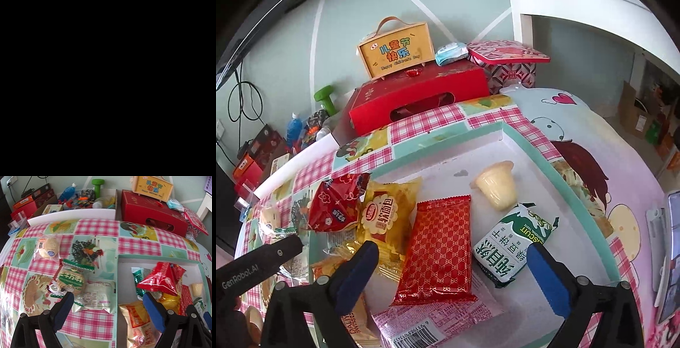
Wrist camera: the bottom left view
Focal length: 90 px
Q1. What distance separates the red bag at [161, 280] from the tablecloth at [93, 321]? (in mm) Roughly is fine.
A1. 143 mm

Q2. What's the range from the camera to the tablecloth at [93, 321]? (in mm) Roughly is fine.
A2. 153 mm

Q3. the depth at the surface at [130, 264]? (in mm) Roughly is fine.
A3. 214 mm

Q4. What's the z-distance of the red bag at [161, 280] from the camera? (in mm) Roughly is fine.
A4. 117 mm

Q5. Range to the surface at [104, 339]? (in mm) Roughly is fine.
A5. 134 mm

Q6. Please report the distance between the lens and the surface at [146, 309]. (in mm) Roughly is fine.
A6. 92 mm

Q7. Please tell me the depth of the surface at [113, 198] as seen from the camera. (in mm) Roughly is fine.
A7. 436 mm

